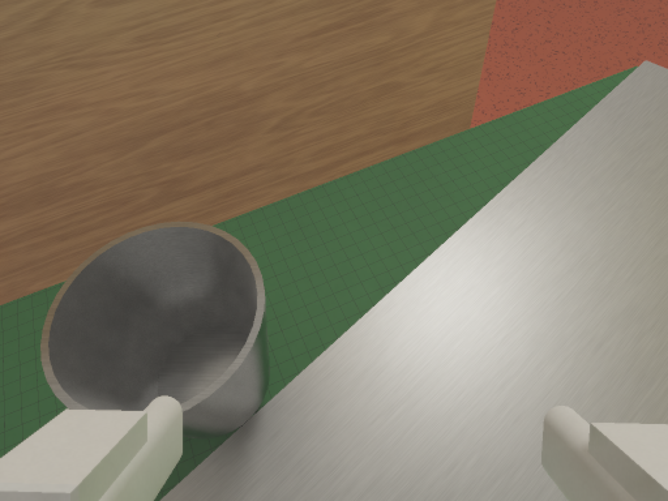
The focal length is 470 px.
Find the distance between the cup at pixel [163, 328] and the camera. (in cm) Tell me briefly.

Seen from the camera, the cup at pixel [163, 328] lies at a depth of 25.0 centimetres.

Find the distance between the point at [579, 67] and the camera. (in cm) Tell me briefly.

Seen from the camera, the point at [579, 67] lies at a depth of 146.0 centimetres.

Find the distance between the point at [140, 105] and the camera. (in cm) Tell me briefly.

Seen from the camera, the point at [140, 105] lies at a depth of 43.8 centimetres.

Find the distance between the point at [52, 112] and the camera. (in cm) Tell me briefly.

Seen from the camera, the point at [52, 112] lies at a depth of 41.2 centimetres.

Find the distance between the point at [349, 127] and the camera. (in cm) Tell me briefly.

Seen from the camera, the point at [349, 127] lies at a depth of 56.6 centimetres.

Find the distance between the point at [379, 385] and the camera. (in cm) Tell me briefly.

Seen from the camera, the point at [379, 385] lies at a depth of 24.5 centimetres.

